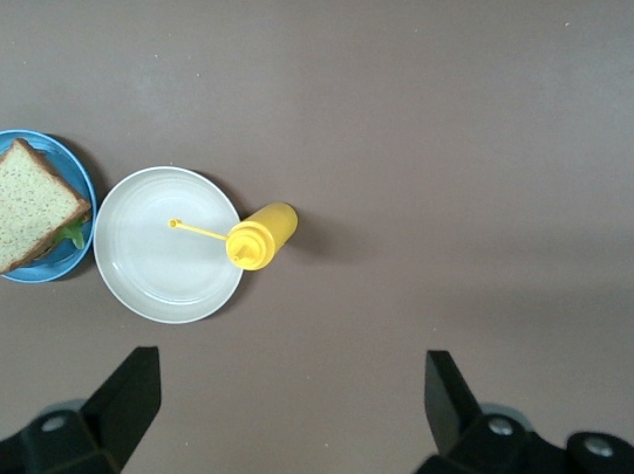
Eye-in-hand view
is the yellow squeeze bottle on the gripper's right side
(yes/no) No.
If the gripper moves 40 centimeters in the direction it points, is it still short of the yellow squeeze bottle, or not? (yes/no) No.
